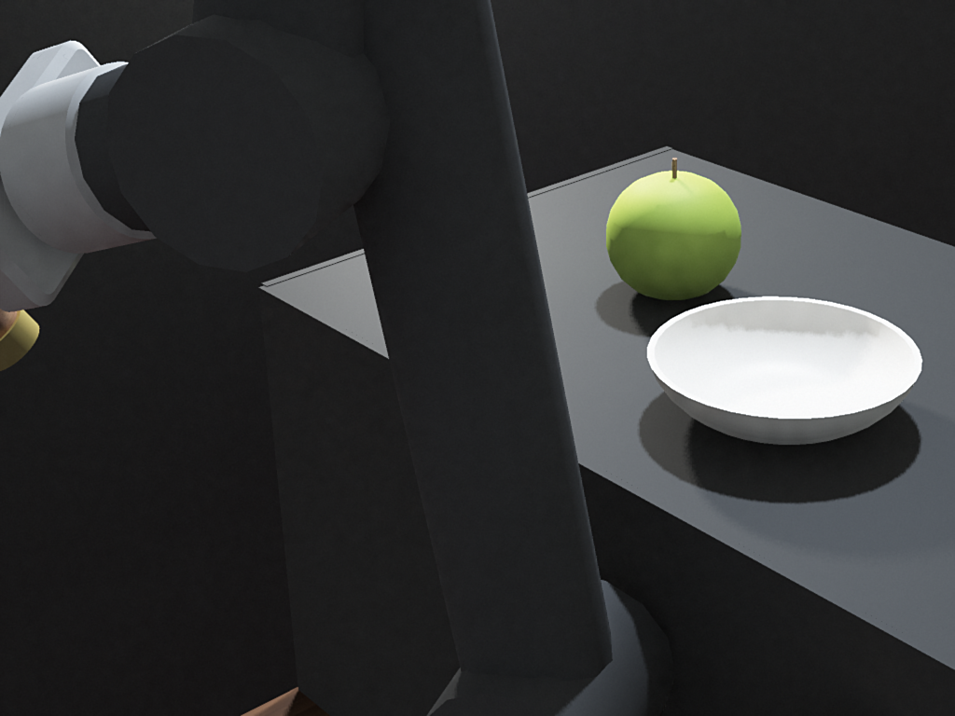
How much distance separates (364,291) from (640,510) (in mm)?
253

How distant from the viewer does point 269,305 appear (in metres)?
0.948

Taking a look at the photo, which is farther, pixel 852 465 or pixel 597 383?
pixel 597 383

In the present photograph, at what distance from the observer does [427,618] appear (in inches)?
36.18

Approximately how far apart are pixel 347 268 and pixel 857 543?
366 millimetres

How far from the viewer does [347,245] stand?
1243 mm

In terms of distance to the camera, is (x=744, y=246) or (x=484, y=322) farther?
(x=744, y=246)

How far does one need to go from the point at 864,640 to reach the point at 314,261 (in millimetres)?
644

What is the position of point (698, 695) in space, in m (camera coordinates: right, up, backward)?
(0.095, -0.144, -0.756)

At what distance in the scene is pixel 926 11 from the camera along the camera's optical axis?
5.211ft

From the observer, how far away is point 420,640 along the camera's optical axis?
3.059 feet

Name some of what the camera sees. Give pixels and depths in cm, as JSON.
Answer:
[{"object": "bowl", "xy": [783, 368], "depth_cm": 83.4}]

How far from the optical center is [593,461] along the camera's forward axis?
77.3 cm

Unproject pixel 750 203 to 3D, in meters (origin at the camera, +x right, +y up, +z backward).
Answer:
(0.159, 0.090, -1.033)

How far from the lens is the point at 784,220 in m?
1.009

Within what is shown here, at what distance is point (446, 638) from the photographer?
91.0 centimetres

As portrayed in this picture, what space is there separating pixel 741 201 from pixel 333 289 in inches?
10.05
